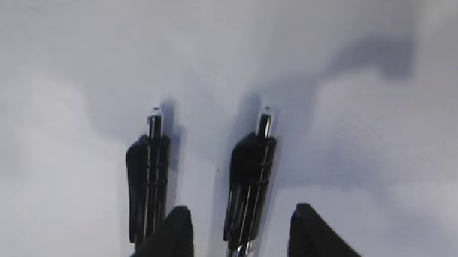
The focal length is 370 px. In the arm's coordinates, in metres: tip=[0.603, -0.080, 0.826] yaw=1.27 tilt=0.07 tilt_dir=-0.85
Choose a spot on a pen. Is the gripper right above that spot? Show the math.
Pen: pixel (253, 154)
Spot straight below the gripper: (239, 181)
Gap right in the image ≈ 0.005 m
Gap up in the image ≈ 0.011 m
Image right, in the arm's axes = (cos(yaw), sin(yaw)) = (cos(1.27), sin(1.27)) = (0.296, 0.955)
Image up, in the arm's axes = (-sin(yaw), cos(yaw)) = (-0.955, 0.296)
Move = gap right × image right + gap up × image up = 0.005 × (0.296, 0.955) + 0.011 × (-0.955, 0.296) = (-0.009, 0.008) m
New position = tip + move = (0.603, -0.080) + (-0.009, 0.008) = (0.594, -0.072) m
Distance to move = √((-0.009)² + 0.008²) = 0.012 m
Lined up (within 0.02 m)? 0.012 < 0.02, so yes
